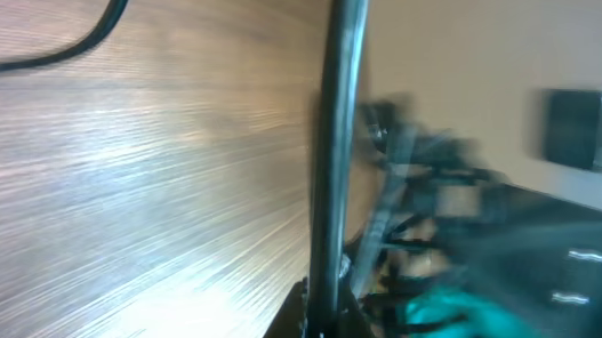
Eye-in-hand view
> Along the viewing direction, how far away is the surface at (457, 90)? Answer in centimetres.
72.5 centimetres.
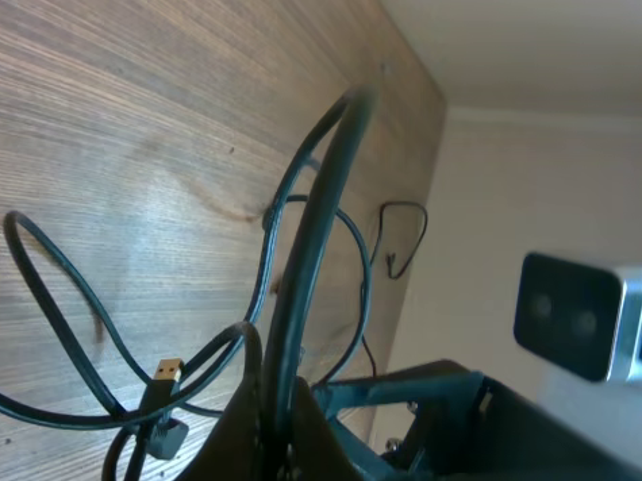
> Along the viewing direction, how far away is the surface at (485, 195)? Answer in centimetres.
90.4 centimetres.
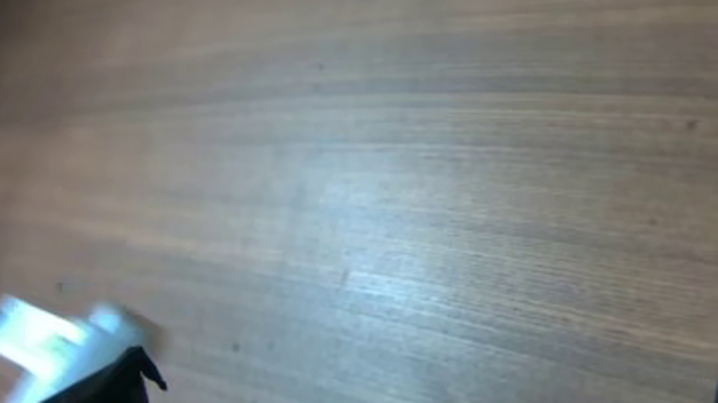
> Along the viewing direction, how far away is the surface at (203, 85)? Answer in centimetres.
62.7 centimetres.
